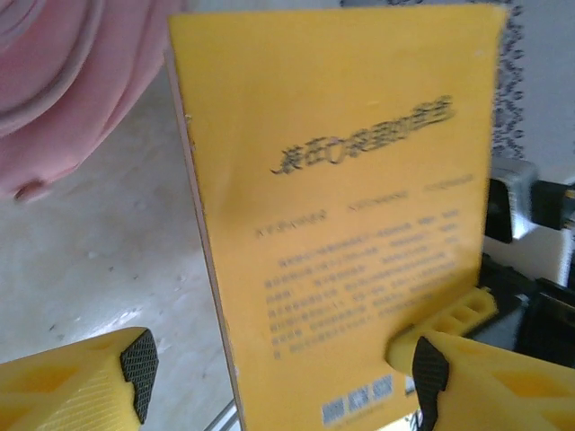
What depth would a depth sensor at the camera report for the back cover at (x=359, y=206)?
about 14.9 centimetres

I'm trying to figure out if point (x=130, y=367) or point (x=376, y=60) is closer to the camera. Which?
point (x=130, y=367)

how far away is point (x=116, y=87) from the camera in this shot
about 15.5 centimetres

